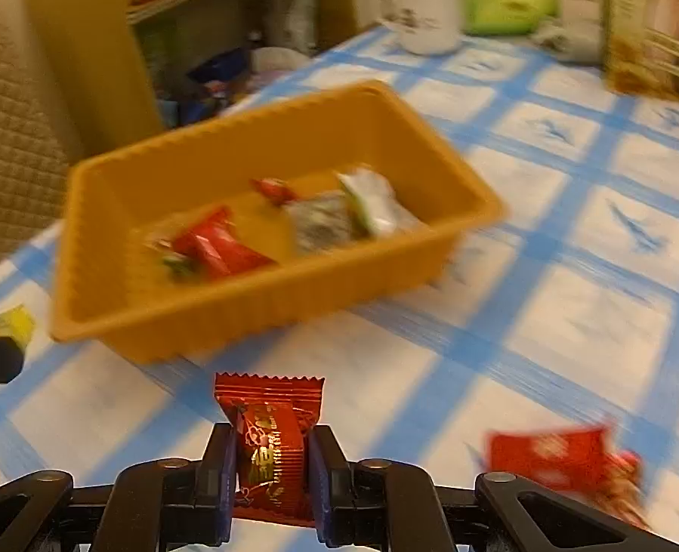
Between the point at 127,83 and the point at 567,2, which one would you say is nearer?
the point at 567,2

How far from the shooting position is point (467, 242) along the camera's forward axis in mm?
396

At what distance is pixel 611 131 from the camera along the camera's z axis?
490 millimetres

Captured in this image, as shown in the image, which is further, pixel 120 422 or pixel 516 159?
pixel 516 159

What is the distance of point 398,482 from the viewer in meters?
0.089

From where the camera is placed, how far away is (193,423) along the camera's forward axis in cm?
31.0

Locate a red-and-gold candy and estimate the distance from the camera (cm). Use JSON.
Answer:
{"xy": [268, 446], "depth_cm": 13.1}

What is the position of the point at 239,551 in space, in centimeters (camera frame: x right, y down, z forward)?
(-4.7, 13.5, 25.1)

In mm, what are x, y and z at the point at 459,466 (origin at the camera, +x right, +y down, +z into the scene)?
(63, 96, 273)

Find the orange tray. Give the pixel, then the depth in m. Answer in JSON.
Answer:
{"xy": [196, 317], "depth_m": 0.312}

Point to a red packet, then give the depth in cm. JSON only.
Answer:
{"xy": [548, 452], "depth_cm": 24.3}

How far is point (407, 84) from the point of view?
59.6 cm

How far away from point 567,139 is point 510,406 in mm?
298

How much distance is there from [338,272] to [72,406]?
18.9cm

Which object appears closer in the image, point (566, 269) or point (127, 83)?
point (566, 269)

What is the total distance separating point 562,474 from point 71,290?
0.943 feet

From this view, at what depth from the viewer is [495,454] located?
267mm

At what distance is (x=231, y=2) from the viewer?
1.421 meters

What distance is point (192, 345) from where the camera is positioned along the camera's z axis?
13.42 inches

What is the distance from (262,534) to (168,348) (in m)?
0.132

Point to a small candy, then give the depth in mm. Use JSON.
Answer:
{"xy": [624, 479], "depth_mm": 238}
